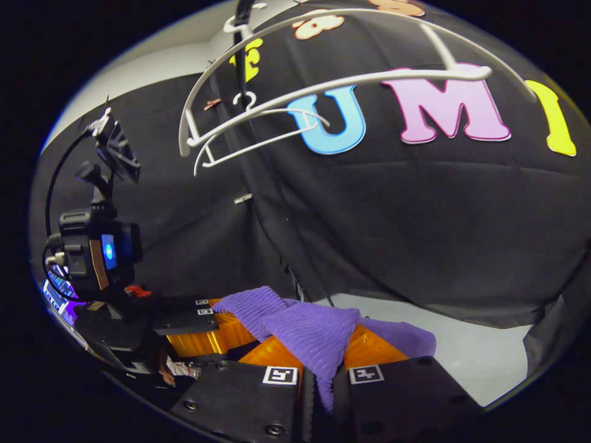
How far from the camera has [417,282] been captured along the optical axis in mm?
706

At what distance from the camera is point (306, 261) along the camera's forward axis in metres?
1.141

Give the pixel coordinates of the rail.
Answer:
[242,37]

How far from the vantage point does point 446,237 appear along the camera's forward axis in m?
0.528

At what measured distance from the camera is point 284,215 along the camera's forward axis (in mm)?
1043

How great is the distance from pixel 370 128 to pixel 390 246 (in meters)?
0.511

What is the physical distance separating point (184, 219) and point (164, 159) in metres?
0.411

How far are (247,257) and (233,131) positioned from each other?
843mm

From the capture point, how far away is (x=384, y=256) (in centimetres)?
76.7

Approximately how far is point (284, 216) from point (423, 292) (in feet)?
2.692

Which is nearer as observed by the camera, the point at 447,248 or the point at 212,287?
the point at 447,248

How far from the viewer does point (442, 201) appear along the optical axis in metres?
0.486

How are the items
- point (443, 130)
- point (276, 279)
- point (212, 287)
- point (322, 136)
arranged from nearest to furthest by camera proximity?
point (443, 130) → point (322, 136) → point (212, 287) → point (276, 279)

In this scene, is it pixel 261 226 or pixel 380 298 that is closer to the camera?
pixel 380 298

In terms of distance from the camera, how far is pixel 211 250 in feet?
3.535

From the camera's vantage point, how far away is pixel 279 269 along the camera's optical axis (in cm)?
126.1

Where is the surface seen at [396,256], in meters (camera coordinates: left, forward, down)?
(-0.412, 0.721, 0.165)

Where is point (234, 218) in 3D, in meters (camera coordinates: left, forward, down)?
(0.352, 1.093, -0.023)
